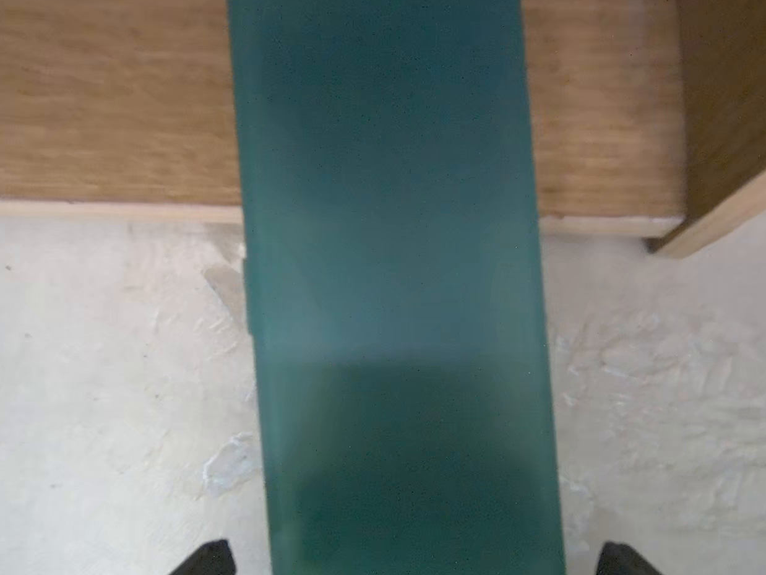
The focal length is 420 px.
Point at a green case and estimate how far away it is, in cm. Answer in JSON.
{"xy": [398, 304], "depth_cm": 9.3}
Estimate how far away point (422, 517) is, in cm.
8.9
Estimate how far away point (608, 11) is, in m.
0.126
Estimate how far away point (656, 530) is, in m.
0.122
